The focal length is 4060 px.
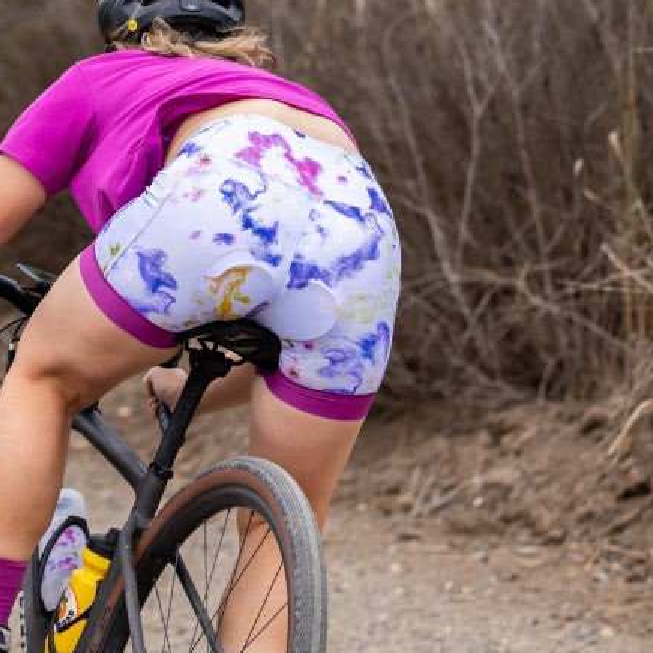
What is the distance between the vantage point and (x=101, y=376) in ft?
23.1

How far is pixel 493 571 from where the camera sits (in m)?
12.6

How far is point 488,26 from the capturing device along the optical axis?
14099 mm

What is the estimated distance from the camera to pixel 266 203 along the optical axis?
263 inches

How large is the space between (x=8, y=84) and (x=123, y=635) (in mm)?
10925

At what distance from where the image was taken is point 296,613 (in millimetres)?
6361

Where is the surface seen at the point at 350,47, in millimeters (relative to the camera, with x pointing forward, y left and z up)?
(15093, -89, 1039)

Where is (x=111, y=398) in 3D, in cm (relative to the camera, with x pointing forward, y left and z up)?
(1702, 90, -30)

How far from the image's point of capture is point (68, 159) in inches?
281

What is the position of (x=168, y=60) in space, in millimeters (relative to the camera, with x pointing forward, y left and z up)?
(7149, 278, 468)

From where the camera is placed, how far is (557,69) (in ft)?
46.3

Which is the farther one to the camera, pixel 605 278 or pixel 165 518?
pixel 605 278

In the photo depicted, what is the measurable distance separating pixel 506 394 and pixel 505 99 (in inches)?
41.1

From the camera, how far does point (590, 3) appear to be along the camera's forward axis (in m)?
14.1

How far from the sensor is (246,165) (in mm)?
6721

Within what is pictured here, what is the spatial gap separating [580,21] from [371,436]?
1745mm

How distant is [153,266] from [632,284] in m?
6.92

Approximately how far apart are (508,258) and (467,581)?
2427 millimetres

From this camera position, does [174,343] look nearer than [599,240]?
Yes

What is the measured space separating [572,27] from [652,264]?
1763 millimetres

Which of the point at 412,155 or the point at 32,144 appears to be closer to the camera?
the point at 32,144
